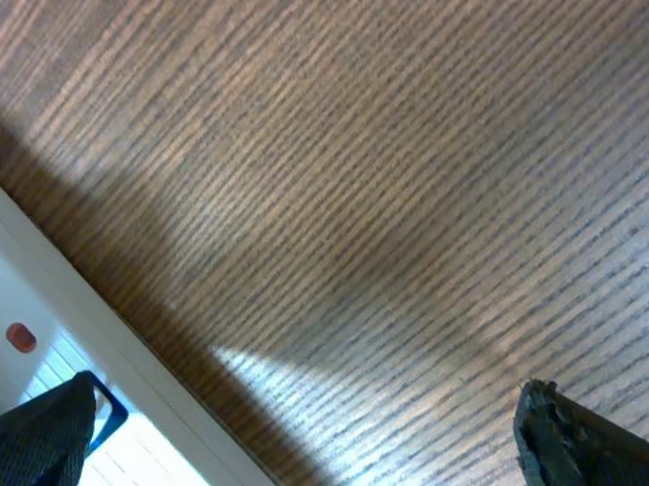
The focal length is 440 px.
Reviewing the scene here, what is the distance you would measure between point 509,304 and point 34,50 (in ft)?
0.44

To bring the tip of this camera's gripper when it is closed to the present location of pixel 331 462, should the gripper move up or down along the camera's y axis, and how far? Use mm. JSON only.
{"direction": "down", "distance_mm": 23}

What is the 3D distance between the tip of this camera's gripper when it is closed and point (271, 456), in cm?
3.4

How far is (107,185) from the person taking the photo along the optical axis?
0.11 metres

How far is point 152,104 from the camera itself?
0.11m

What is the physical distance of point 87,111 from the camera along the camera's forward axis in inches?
4.34

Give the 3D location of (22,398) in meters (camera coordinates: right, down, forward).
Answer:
(-0.070, 0.036, 0.097)

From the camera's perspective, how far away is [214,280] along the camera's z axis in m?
0.11

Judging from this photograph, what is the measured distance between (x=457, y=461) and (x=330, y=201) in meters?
0.07

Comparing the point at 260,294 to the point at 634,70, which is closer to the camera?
the point at 634,70

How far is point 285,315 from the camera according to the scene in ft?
0.36

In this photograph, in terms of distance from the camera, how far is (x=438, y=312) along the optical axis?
0.337 ft

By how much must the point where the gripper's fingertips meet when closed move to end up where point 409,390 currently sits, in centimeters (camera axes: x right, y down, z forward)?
(2.5, 0.1, 1.2)

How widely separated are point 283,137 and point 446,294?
5.3cm

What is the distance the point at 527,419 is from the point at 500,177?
5.1 centimetres

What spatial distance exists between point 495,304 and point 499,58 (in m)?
0.05

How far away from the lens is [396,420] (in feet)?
0.36

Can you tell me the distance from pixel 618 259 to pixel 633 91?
0.03 metres

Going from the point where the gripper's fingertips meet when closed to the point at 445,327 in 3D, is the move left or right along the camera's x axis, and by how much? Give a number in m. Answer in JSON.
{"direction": "right", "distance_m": 0.032}

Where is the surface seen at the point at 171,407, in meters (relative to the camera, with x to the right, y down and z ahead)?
(-0.039, 0.041, 0.108)

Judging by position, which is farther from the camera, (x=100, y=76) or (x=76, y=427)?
(x=100, y=76)

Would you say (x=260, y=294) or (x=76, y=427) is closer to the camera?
(x=76, y=427)

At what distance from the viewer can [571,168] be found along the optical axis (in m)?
0.09

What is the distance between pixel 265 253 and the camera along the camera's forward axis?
10.8cm

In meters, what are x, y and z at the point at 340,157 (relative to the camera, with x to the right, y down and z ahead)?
(0.003, -0.020, 0.101)
